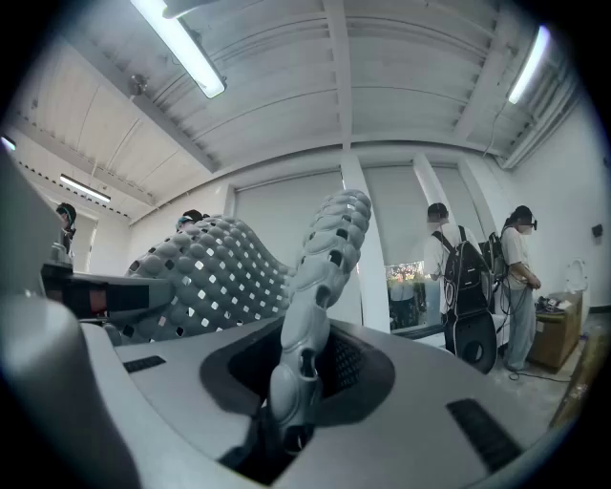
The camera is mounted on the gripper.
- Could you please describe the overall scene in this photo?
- This is a wide, fisheye view of an indoor room with pale walls and a beamed ceiling fitted with long strip lights. A grey segmented, finger-like part rises from a smooth surface in the foreground, with a bumpy grey sheet full of gaps behind it. A few people are further back, including two standing on the right near the windows.
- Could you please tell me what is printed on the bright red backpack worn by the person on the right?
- The backpack there is black rather than bright red, and I can't make out any clear printing on it.
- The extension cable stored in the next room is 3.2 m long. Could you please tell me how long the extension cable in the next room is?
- The extension cable in the next room is 3.2 m long.
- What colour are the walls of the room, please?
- White or pale grey.
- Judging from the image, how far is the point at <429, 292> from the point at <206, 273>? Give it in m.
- Around 1.89 m.
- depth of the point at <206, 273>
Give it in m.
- It's 0.17 m away.
